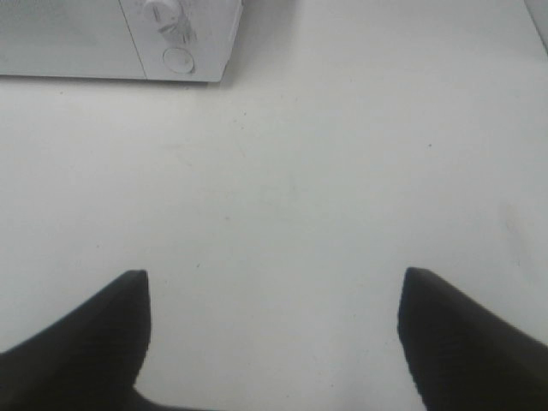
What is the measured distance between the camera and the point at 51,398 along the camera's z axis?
0.07m

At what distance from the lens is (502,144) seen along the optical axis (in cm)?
45.2

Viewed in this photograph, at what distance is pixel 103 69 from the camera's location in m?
0.51

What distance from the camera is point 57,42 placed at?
1.588 ft

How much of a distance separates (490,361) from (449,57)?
1.745 feet

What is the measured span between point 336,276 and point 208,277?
0.11 meters

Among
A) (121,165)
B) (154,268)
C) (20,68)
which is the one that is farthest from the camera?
(20,68)

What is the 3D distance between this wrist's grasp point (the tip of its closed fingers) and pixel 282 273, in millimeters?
259

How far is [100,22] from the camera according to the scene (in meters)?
0.46

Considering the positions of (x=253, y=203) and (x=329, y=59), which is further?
(x=329, y=59)

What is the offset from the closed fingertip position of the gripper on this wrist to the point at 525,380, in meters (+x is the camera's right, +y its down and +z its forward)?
(0.039, -0.001, -0.053)

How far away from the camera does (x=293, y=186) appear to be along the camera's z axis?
432 millimetres

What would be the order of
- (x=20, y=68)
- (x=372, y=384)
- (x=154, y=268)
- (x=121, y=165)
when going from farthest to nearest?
(x=20, y=68)
(x=121, y=165)
(x=154, y=268)
(x=372, y=384)

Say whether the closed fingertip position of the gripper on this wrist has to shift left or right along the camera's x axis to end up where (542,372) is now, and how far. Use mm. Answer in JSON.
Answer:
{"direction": "right", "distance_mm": 44}

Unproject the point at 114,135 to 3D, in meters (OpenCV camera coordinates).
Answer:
(-0.181, -0.060, 0.487)

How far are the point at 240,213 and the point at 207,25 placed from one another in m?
0.20

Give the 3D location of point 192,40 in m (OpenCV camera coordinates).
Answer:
(-0.089, -0.160, 0.466)

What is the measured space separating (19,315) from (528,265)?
43.8cm

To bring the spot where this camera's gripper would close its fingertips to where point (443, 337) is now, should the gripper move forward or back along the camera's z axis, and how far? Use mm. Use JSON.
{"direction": "back", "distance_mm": 25}

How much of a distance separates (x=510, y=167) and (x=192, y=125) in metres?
0.34

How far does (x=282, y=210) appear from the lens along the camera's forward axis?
416mm

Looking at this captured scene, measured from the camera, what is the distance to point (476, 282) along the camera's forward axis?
1.192 feet

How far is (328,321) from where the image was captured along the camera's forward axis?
0.35 m

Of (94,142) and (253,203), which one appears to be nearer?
(253,203)

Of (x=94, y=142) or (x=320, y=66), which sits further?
(x=320, y=66)

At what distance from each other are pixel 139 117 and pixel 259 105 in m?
0.14

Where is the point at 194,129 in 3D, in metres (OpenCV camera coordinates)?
(-0.090, -0.067, 0.485)
